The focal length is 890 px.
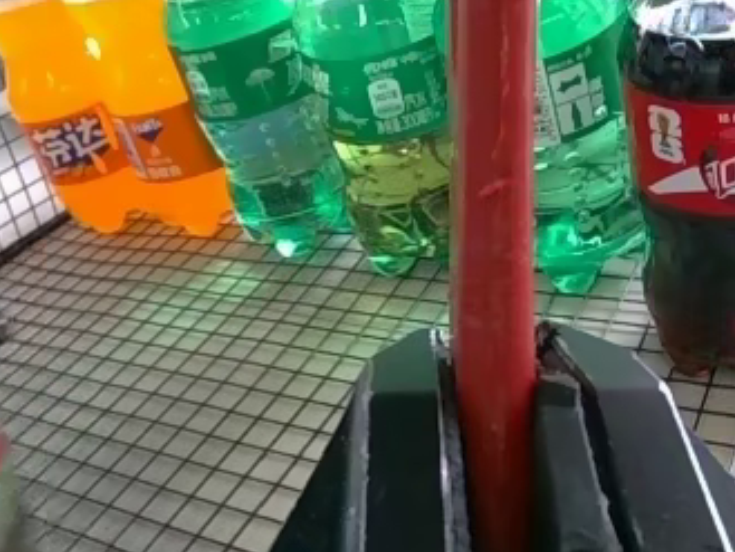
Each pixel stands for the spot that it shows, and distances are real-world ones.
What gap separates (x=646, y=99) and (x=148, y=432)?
198 mm

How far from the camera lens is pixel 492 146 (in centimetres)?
7.3

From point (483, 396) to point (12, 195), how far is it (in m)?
0.513

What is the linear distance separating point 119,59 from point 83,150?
2.31 inches

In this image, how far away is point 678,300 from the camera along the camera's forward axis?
0.825ft

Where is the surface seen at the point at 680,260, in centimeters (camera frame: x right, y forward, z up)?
(8.8, 24.4, 0.5)

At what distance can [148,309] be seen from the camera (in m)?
0.382

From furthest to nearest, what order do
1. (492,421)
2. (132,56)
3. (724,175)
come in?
(132,56)
(724,175)
(492,421)

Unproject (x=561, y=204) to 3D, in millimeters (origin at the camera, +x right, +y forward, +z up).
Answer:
(67, 297, 25)

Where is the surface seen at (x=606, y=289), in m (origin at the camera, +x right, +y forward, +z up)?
(0.087, 0.316, -0.005)

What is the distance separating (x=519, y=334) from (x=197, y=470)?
22.9cm

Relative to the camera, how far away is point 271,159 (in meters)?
0.360

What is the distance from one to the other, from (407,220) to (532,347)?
0.262m

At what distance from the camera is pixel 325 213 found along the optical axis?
379mm

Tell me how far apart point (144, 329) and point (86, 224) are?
109mm

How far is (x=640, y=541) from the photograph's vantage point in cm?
6.2

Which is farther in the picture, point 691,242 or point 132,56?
point 132,56

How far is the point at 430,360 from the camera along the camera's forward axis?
0.273ft

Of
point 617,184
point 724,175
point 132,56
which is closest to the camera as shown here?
point 724,175

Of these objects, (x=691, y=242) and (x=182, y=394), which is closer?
(x=691, y=242)

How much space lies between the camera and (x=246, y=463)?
11.10 inches

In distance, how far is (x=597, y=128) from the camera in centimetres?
27.9
